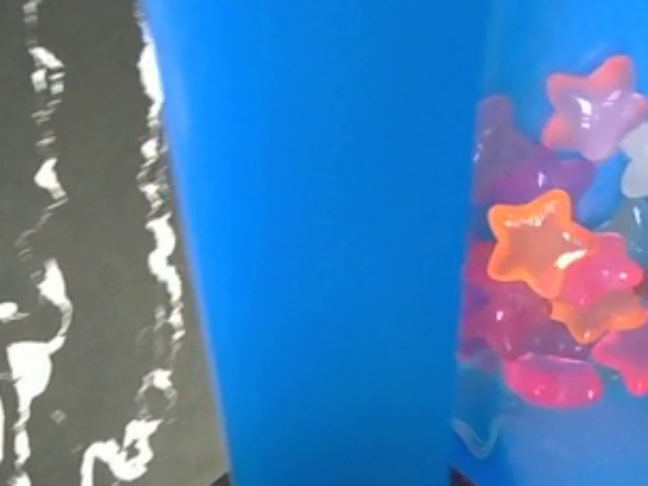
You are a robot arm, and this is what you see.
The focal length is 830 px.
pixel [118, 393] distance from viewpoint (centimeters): 26.8
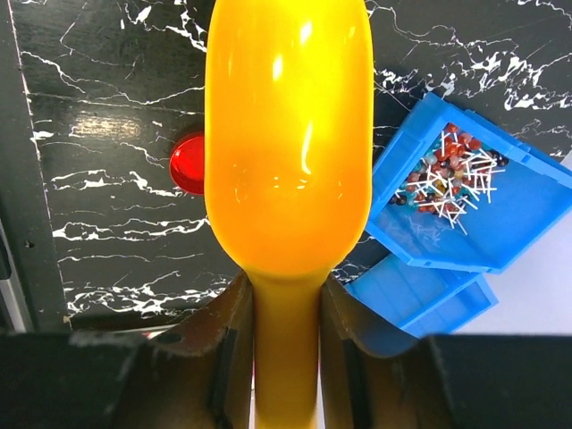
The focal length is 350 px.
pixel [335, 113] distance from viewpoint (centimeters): 11.0
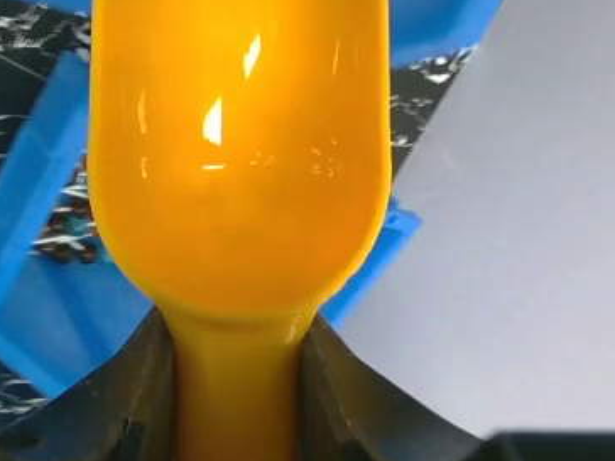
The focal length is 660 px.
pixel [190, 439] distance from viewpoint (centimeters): 11.2
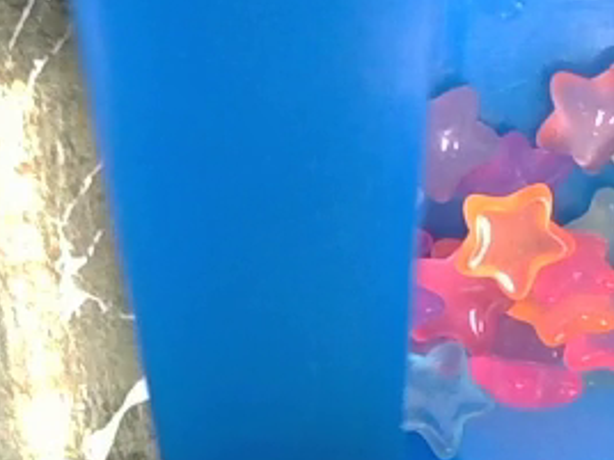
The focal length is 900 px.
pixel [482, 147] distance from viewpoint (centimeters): 16.2
